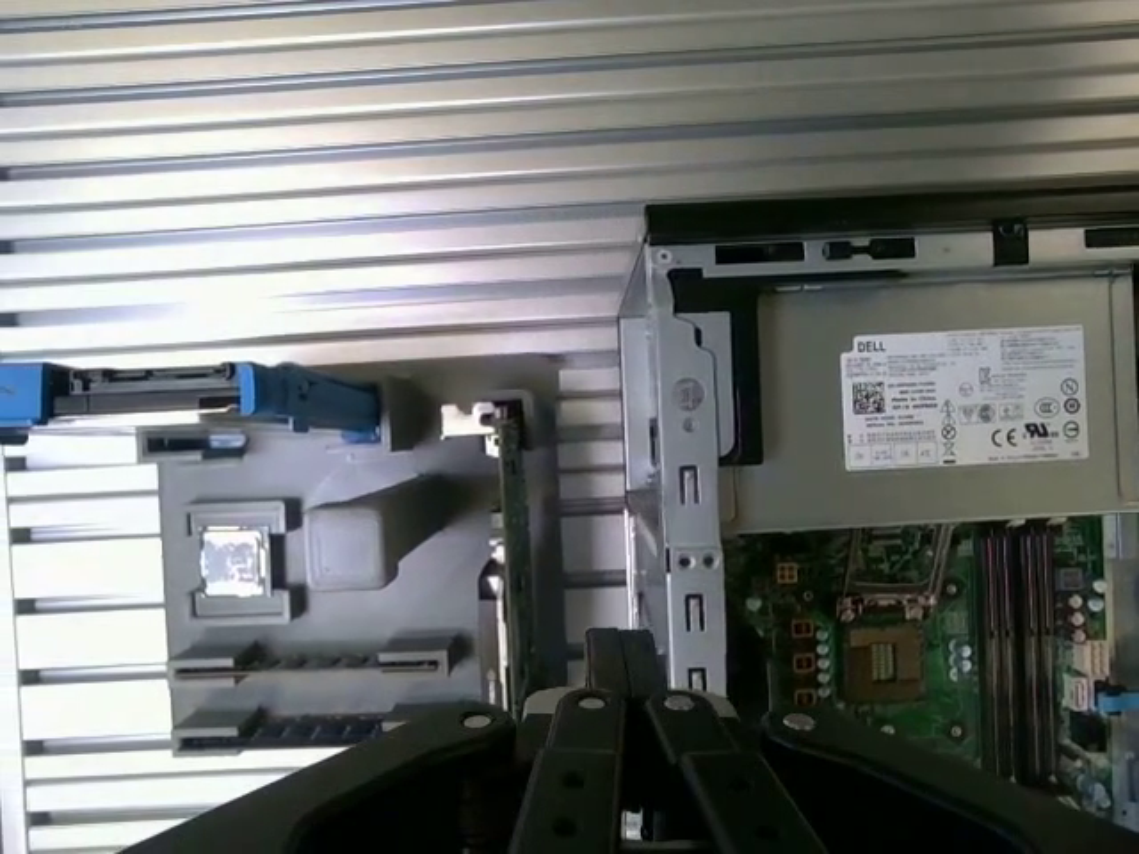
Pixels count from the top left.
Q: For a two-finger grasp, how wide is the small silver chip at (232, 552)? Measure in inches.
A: It's about 1.4 inches across.
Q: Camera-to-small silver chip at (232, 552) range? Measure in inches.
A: That's 14.4 inches.
